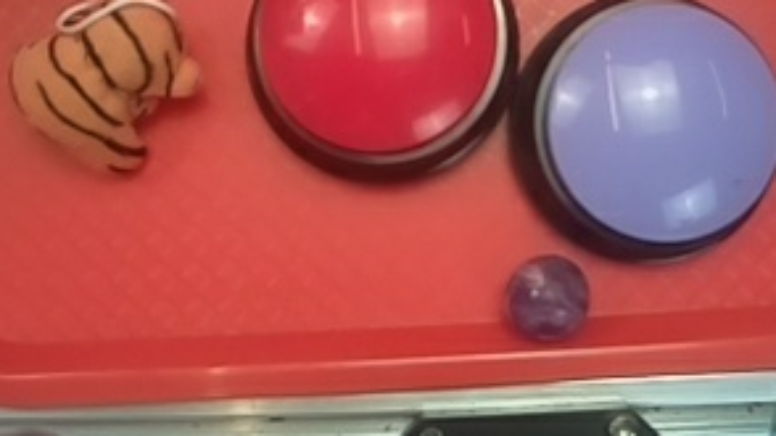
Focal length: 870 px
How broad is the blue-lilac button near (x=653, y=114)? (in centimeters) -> 7.8 cm.
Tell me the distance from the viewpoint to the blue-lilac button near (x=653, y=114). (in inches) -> 10.2 in.
